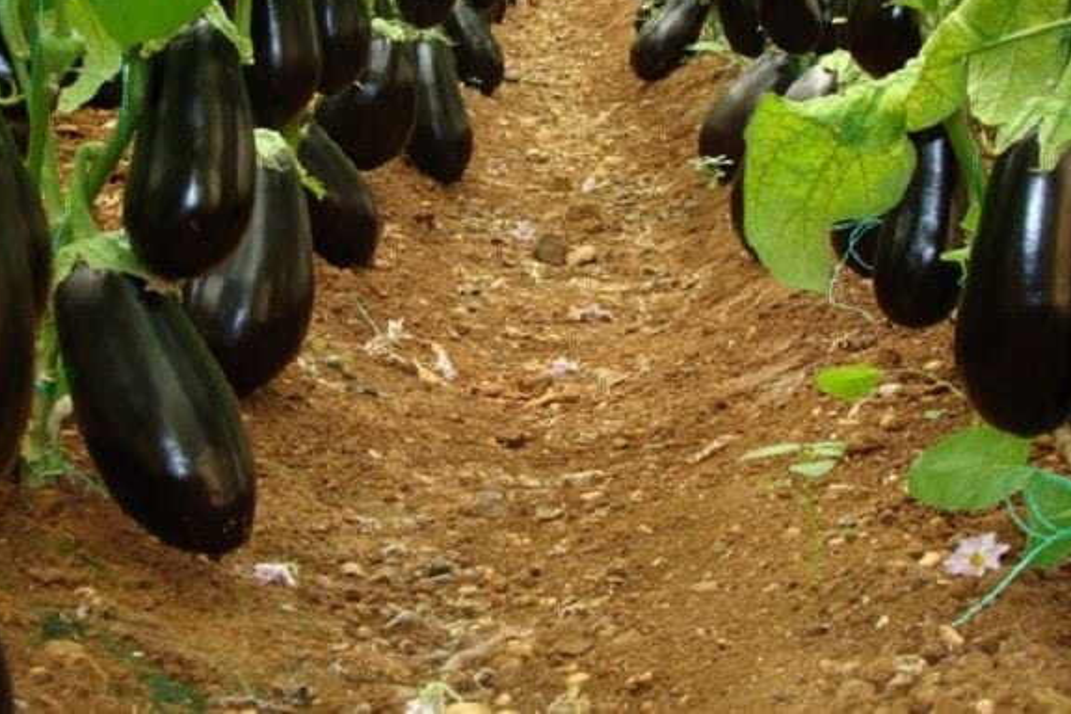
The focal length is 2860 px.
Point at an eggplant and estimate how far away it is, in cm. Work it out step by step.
Position in the image: (1032, 289)
Endpoints: (1018, 434), (1032, 132)
Size in pixels = sqrt((1032 - 1018)^2 + (434 - 132)^2) = 302 px
Actual size ≈ 18.5 cm
Distance from the camera = focal length * actual size / size in pixels = 2860 * 18.5 / 302 = 175.2 cm
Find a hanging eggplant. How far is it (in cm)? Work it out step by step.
Position in the image: (155, 409)
Endpoints: (80, 264), (225, 551)
Size in pixels = sqrt((225 - 80)^2 + (551 - 264)^2) = 322 px
Actual size ≈ 22.4 cm
Distance from the camera = focal length * actual size / size in pixels = 2860 * 22.4 / 322 = 199.0 cm
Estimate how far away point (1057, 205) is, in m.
1.739
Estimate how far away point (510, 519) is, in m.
2.624
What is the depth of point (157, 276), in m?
2.009
